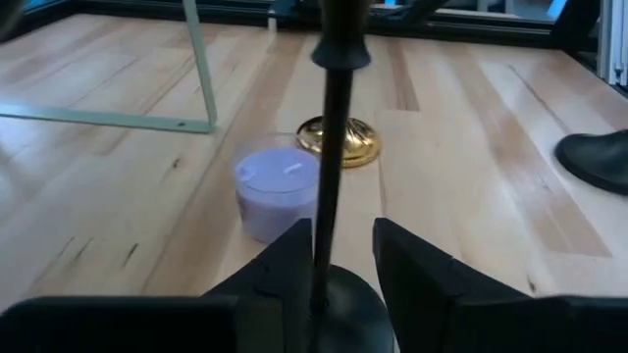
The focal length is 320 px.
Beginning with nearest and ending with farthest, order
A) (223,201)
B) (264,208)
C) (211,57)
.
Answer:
(264,208) < (223,201) < (211,57)

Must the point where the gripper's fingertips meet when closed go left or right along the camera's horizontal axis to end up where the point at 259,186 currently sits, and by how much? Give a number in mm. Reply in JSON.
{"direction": "left", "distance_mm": 40}

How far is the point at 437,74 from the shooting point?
1.265 ft

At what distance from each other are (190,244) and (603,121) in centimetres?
39.3

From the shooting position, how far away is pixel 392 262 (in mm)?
86

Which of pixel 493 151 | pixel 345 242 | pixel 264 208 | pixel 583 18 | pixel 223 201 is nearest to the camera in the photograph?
pixel 264 208

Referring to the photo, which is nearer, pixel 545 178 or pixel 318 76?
pixel 545 178

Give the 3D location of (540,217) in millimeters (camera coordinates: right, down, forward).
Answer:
(151, 25, 212)

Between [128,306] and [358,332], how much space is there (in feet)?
0.390

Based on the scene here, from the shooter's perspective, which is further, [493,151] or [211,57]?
[211,57]

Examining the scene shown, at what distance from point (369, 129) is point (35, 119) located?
0.296 metres

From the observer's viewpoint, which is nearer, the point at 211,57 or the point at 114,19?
the point at 211,57

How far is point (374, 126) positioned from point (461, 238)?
0.434 ft

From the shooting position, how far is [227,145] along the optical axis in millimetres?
260

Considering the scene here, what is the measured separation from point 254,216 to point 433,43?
0.419m

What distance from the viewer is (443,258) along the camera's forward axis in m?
0.075

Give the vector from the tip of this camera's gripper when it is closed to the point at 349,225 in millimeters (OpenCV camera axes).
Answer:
(11, 10, 92)

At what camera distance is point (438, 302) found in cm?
6.2

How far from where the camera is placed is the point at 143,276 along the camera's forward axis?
0.170 meters

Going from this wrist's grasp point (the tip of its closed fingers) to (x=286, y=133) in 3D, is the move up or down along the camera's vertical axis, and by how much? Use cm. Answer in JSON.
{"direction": "up", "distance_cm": 5.9}

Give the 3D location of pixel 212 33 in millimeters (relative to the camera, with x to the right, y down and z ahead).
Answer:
(-152, -214, 464)

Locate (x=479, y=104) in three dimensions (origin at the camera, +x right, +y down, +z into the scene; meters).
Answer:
(0.171, -0.079, 0.330)

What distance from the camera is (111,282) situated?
16.6 cm

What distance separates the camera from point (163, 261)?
0.580 feet

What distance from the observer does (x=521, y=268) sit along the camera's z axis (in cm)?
18.2

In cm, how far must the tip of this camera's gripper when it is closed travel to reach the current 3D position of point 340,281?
5.5

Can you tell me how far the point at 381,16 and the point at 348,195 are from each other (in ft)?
1.202
